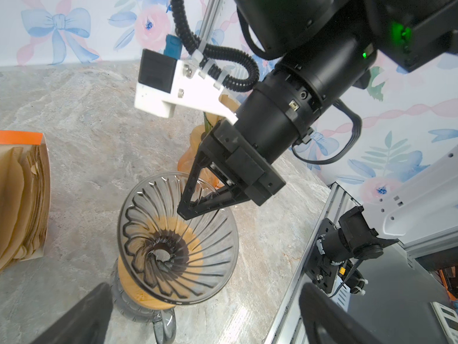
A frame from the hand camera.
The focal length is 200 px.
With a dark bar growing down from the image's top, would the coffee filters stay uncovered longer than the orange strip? Yes.
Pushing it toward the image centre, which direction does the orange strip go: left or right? Right.
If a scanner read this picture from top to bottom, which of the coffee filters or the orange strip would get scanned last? The coffee filters.
